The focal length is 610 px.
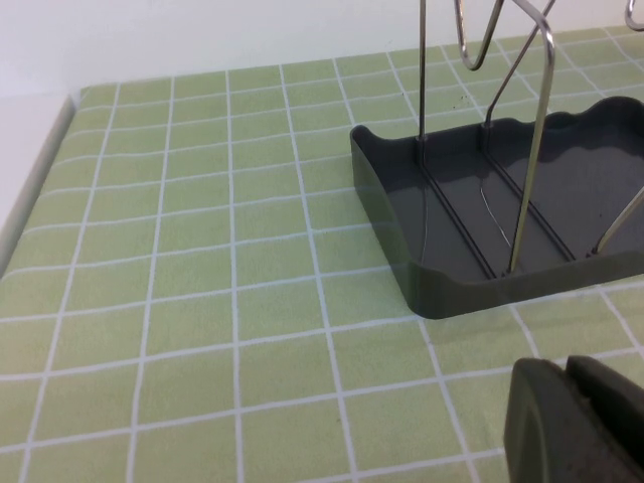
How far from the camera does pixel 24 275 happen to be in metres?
0.390

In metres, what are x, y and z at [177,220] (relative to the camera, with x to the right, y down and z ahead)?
(-0.097, -0.020, 0.419)

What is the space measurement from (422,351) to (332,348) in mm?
47

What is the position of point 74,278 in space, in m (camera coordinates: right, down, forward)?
(-0.153, 0.018, 0.384)

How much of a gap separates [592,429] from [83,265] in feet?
1.187

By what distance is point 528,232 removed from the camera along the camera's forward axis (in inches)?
14.80

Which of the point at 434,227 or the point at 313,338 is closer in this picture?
the point at 313,338

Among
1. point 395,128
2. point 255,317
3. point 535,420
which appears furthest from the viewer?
point 395,128

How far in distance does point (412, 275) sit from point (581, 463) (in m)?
0.242

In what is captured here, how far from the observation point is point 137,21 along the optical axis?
55.3 centimetres

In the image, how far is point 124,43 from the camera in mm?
567

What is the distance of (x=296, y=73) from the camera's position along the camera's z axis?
575 millimetres

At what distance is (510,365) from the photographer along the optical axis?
11.91 inches

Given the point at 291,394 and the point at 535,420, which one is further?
the point at 291,394

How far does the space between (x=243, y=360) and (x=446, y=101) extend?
0.302 m

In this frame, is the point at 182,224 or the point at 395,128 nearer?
the point at 182,224

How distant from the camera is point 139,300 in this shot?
14.29 inches

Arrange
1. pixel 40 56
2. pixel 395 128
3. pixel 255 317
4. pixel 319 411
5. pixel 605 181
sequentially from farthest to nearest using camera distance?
1. pixel 40 56
2. pixel 395 128
3. pixel 605 181
4. pixel 255 317
5. pixel 319 411

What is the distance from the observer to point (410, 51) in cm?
58.7

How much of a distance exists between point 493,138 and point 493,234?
0.093m

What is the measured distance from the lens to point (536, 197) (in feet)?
1.317

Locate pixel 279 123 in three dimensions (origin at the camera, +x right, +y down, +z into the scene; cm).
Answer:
(-3.3, -10.6, 50.9)

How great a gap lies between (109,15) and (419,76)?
28.3 cm
